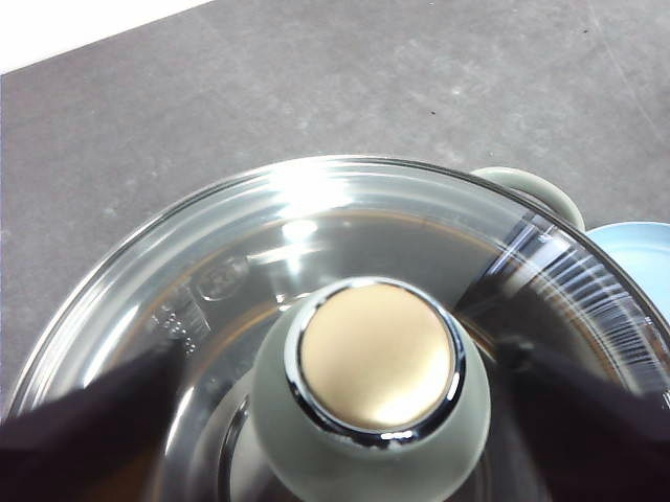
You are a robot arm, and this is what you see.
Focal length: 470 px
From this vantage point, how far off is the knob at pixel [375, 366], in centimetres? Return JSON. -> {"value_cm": 11.6}
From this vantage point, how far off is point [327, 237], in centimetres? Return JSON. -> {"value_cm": 22.0}
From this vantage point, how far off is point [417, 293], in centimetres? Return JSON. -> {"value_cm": 13.0}
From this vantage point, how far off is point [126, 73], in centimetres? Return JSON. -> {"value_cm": 47.5}
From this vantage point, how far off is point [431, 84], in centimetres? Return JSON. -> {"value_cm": 46.8}
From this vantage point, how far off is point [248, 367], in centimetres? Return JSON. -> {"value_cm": 22.4}
